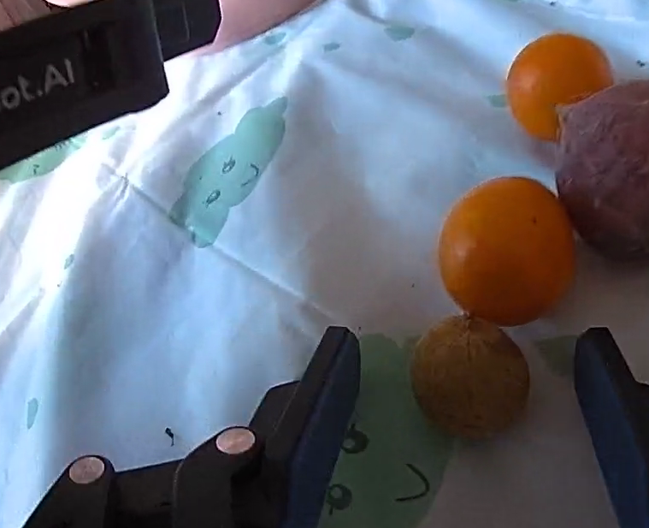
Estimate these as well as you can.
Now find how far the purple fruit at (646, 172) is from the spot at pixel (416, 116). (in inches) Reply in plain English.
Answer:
Somewhere around 4 in.
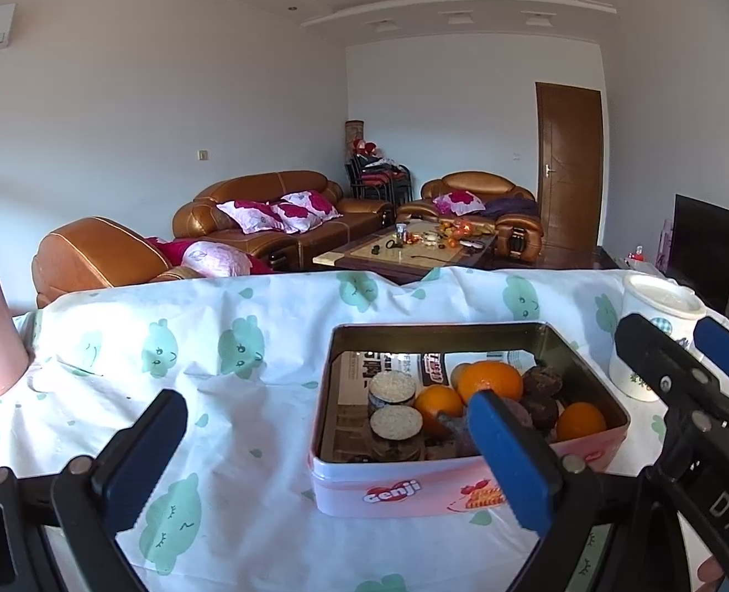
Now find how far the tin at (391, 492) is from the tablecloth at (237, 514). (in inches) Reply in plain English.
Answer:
Somewhere around 3 in.
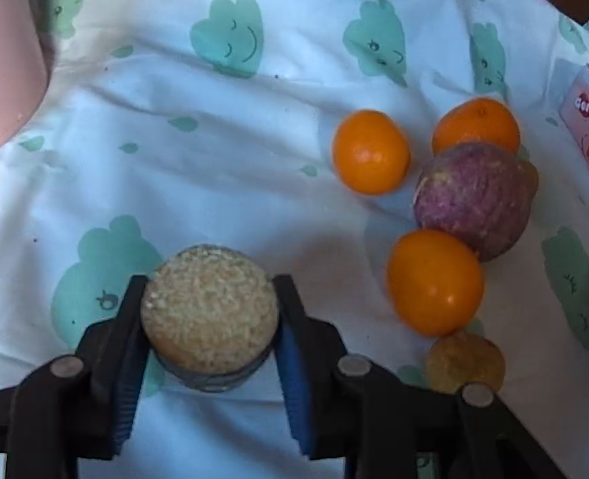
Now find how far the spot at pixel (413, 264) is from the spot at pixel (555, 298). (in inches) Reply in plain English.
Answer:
Somewhere around 4 in.
